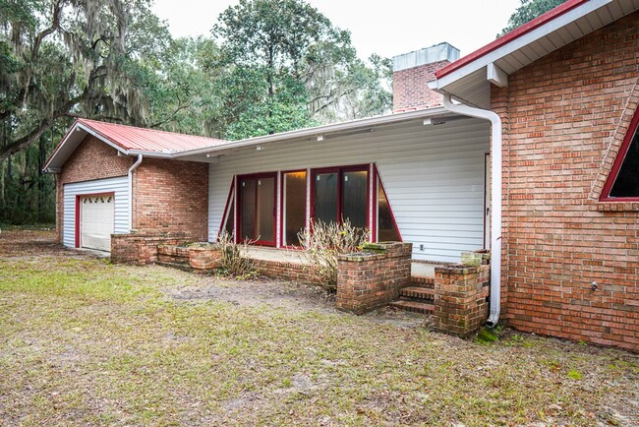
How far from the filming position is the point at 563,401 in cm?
302

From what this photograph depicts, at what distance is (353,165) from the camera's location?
29.5 ft

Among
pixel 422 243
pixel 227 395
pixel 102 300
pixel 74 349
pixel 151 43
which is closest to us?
pixel 227 395

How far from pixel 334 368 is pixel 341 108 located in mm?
23291

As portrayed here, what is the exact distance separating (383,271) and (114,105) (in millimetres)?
17269

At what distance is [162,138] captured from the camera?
13.3 metres

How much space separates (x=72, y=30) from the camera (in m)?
17.3

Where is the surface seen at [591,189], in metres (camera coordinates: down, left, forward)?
(-0.24, -2.75, 4.26)

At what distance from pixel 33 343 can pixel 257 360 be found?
92.5 inches

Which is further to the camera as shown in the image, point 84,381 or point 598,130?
point 598,130

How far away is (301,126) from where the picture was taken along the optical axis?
20.6 m

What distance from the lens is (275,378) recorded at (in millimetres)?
3406

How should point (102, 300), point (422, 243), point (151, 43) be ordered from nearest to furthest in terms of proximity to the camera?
point (102, 300), point (422, 243), point (151, 43)

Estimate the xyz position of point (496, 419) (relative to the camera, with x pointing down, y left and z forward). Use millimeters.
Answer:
(1349, -1162, 2758)

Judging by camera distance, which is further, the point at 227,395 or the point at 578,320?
the point at 578,320

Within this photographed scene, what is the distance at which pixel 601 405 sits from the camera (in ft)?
9.77

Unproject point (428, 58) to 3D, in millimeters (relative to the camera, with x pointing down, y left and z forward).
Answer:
(-4024, -2823, 10945)

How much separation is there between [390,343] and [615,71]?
3.52m

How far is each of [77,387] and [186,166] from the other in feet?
31.1

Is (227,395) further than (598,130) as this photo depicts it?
No

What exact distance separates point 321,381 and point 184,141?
11862 millimetres

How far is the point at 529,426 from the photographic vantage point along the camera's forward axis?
2689 millimetres
